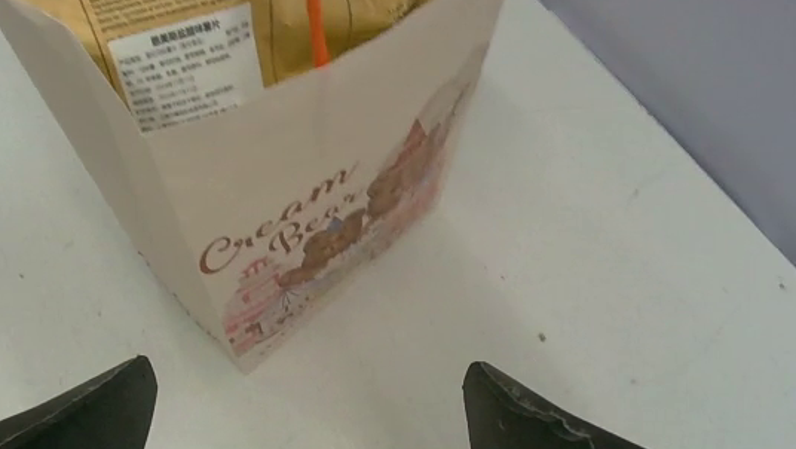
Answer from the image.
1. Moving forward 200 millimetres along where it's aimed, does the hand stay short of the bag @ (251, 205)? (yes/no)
No.
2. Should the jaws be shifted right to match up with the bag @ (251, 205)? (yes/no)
No.
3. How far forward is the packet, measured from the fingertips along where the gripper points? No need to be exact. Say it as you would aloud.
One hundred forty-six millimetres.
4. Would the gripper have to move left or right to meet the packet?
Left.
